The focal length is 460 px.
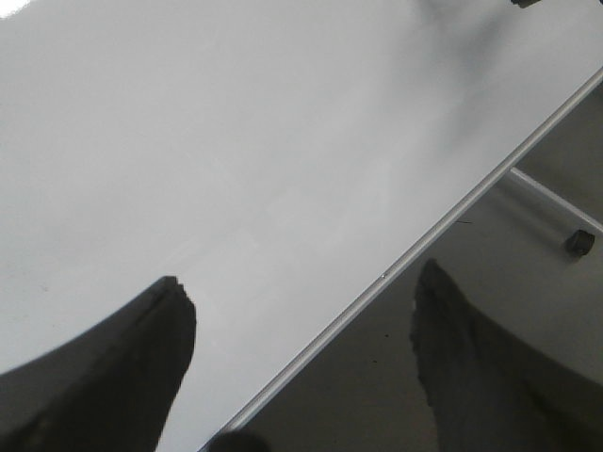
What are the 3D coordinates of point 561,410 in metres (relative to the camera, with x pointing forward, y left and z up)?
(0.068, -0.038, -0.030)

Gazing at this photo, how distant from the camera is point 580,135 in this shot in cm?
138.4

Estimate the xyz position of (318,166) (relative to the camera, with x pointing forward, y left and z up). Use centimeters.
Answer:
(41.6, -1.5, 3.5)

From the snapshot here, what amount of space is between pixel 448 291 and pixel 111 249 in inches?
11.64

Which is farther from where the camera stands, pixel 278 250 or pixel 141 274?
pixel 278 250

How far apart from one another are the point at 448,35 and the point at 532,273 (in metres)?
0.94

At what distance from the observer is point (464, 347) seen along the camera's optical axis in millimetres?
91

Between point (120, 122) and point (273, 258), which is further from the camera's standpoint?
point (273, 258)

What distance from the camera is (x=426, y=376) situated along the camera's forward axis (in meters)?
0.11

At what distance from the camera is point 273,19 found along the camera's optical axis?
0.36 metres

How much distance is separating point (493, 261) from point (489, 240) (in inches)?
2.36

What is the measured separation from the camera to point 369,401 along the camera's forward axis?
1.09m

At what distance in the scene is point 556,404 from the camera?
0.07 m

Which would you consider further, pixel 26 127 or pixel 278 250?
pixel 278 250

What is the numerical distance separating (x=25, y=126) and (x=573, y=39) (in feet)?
1.89

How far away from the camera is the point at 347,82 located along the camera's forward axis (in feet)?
1.33

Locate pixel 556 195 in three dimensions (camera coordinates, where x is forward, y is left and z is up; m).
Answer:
(1.187, -0.648, 0.025)

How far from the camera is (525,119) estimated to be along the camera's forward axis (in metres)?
0.55

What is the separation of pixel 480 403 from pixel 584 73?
0.63 metres

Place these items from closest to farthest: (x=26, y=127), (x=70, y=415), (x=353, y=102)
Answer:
(x=70, y=415)
(x=26, y=127)
(x=353, y=102)

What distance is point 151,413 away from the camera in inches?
3.75

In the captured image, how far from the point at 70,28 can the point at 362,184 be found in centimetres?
27.2

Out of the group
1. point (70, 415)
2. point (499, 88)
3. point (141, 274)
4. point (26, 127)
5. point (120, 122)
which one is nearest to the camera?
point (70, 415)
